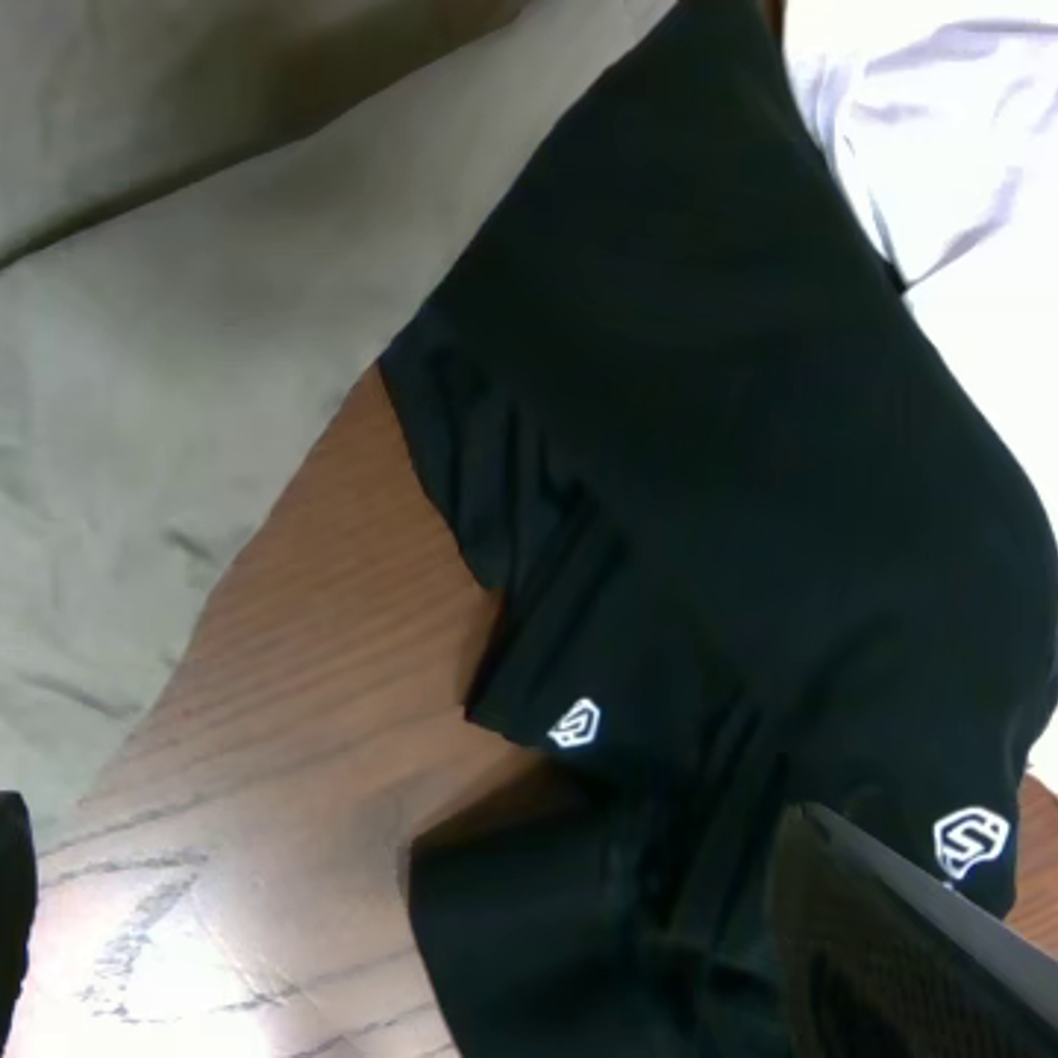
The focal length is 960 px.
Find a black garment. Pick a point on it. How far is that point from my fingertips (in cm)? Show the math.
Where the fingertips would meet: at (400, 875), depth ≈ 9.5 cm
Black garment: at (765, 501), depth ≈ 25.9 cm
Ahead = object depth - fingertip depth = 25.9 - 9.5 = 16.4 cm
Right of the fingertips ≈ 9.9 cm
Down from the fingertips ≈ -4.1 cm
Total distance = √(ahead² + right² + down²) = √(16.4² + 9.9² + (-4.1)²) = 19.6 cm
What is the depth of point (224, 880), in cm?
30.0
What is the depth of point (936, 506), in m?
0.26
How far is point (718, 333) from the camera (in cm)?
27.2
